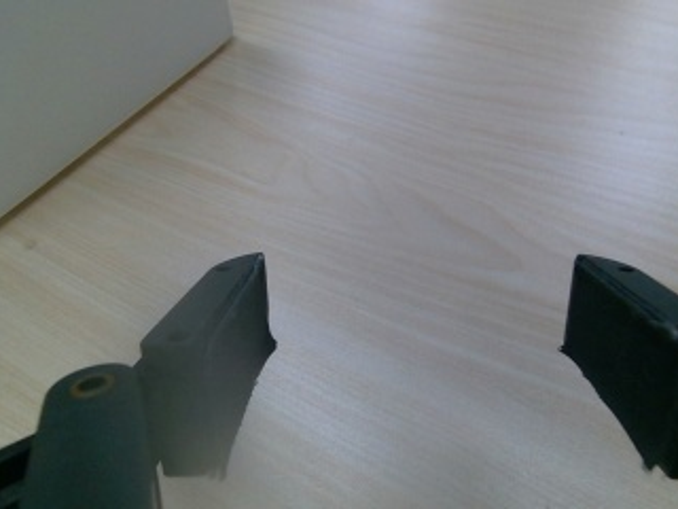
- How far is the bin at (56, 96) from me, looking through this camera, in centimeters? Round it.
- roughly 23cm
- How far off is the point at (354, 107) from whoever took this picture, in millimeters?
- roughly 261mm
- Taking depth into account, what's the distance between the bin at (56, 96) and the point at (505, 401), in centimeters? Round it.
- roughly 24cm
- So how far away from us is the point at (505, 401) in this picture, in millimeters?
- roughly 159mm
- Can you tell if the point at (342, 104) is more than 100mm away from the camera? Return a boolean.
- true
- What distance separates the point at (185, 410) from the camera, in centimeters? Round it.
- roughly 7cm
